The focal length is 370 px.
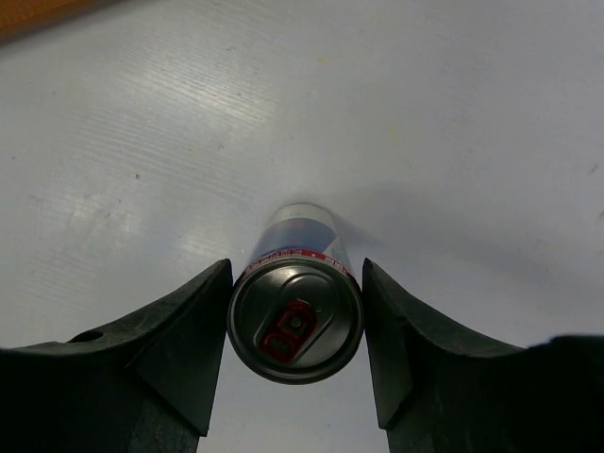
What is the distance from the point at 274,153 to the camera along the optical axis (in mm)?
262

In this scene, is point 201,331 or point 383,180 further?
point 383,180

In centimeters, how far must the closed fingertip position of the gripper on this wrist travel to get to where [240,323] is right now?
3.2

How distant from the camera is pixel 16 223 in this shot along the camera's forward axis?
267 millimetres

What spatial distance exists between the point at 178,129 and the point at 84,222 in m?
0.098

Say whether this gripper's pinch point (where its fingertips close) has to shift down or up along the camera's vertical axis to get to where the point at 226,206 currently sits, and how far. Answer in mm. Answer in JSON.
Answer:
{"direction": "up", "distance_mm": 32}

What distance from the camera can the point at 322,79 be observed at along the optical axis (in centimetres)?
25.4

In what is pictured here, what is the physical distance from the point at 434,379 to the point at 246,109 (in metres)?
0.231

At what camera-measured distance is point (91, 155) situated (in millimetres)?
259

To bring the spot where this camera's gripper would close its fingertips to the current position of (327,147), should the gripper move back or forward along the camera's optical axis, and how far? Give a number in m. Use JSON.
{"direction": "forward", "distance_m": 0.113}

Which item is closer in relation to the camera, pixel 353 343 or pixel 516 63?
pixel 353 343

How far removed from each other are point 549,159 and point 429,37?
0.124 m

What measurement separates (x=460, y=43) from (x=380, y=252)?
155 millimetres

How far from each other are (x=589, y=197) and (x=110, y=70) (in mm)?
354

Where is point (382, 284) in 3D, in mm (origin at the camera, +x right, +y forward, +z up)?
(23, 116, -19)

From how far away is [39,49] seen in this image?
0.808 ft

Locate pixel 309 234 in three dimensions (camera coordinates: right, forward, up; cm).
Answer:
(0.0, 16.5, -0.4)

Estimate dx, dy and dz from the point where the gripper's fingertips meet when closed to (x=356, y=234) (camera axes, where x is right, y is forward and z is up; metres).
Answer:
(0.040, 0.125, 0.011)

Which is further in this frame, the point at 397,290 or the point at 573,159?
the point at 573,159

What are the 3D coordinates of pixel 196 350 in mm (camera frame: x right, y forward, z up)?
(-31, 103, -35)

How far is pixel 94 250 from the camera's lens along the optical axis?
272 mm

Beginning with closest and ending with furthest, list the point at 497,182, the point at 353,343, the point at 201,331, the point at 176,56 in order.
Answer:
the point at 201,331 → the point at 353,343 → the point at 176,56 → the point at 497,182

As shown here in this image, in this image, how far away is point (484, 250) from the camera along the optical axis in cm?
27.8

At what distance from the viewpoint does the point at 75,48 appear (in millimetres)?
247

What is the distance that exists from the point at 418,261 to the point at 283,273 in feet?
0.583

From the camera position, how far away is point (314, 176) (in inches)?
10.46

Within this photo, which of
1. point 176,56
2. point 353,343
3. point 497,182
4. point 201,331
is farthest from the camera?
point 497,182
